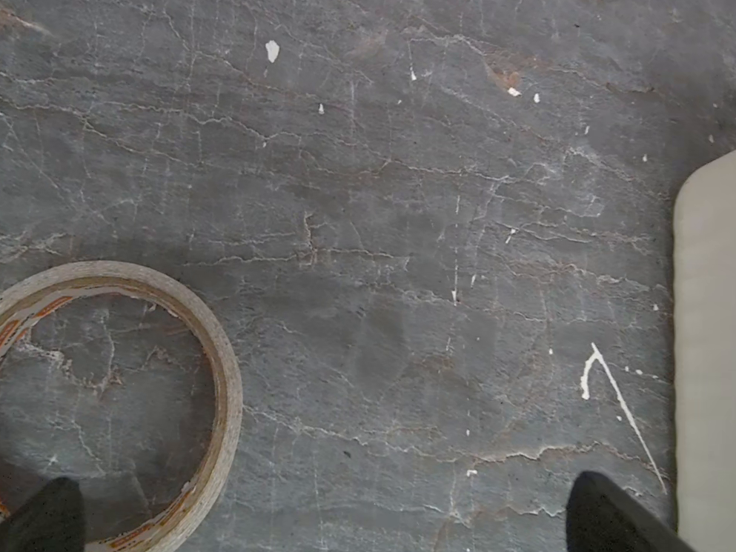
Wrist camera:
vertical offset, wrist-cam image, gripper line to the tape roll at [93, 272]
(Unit: millimeters) Tell me briefly.
Estimate: 4 millimetres up.
Would the gripper still be short of the tape roll at [93, 272] after advancing 100 millimetres in the direction it points? Reply YES or NO.
NO
Which way should I jog the tool to line it up with the tape roll at [93, 272], left or right? Tell me briefly.
left
